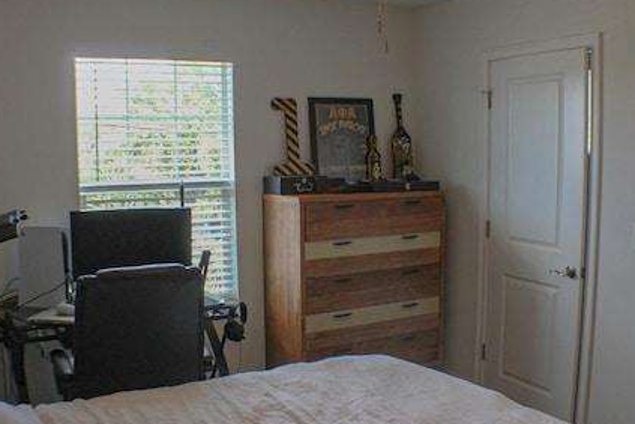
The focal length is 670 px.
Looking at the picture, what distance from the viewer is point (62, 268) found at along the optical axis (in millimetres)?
3268

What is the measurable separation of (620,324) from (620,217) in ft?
1.73

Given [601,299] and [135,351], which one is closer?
[135,351]

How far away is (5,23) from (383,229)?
231 cm

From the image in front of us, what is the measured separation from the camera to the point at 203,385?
2298 mm

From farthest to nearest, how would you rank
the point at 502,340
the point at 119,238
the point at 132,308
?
the point at 502,340 > the point at 119,238 > the point at 132,308

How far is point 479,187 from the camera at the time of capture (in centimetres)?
410

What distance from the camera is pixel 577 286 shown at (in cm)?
352

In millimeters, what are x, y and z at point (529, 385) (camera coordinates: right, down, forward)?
(1208, 992, 3826)

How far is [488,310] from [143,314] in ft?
7.68

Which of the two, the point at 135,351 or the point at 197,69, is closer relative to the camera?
the point at 135,351

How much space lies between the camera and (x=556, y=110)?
11.8ft

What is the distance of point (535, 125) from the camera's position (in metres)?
3.73

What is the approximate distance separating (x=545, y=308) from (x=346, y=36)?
205cm

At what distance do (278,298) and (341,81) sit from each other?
4.72ft

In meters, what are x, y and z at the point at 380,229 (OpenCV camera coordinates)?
(0.37, 0.10, 3.92)

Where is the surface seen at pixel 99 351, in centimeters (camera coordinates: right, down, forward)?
(-82, 52, 247)

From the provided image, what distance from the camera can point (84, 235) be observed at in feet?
10.9

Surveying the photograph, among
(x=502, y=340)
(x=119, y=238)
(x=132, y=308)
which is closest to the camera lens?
(x=132, y=308)

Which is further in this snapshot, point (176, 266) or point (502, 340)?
point (502, 340)

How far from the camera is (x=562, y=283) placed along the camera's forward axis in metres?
3.60

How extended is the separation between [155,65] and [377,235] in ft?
5.23

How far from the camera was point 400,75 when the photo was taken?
451 cm
